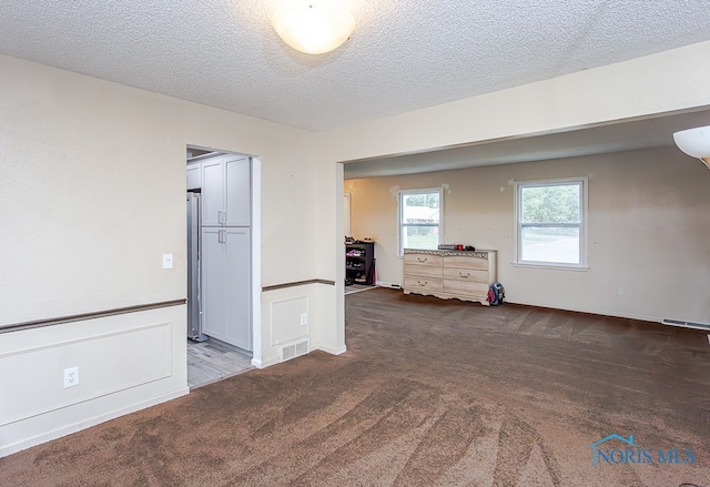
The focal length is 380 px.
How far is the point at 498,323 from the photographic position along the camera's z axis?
17.3 feet

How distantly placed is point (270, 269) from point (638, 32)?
3.24m

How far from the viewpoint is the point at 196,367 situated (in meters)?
3.71

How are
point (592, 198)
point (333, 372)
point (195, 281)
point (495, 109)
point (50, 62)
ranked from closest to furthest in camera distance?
point (50, 62) → point (495, 109) → point (333, 372) → point (195, 281) → point (592, 198)

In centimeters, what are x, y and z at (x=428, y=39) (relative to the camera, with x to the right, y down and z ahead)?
(40, -112, 209)

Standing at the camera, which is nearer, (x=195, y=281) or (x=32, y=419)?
(x=32, y=419)

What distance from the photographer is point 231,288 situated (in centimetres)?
410

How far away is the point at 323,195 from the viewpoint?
4.17 m

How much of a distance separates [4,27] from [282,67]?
1.41 m

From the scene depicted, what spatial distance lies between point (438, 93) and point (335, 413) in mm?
2524

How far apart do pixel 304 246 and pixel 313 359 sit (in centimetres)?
118

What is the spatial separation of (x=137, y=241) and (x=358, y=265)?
5.90 m

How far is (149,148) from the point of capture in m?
2.89

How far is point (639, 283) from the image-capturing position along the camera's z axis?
5.36 m

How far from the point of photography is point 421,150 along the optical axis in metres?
3.42

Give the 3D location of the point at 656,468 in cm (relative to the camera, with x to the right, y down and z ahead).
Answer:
(167, 125, 212)

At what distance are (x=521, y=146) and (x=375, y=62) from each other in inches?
127

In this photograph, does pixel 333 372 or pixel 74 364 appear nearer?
pixel 74 364

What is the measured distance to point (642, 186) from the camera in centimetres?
529

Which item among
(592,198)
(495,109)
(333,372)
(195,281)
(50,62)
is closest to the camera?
(50,62)

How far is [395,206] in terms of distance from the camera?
8.04 m

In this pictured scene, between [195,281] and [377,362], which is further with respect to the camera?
[195,281]

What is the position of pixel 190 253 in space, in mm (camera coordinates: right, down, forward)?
(-1966, 119, 4555)
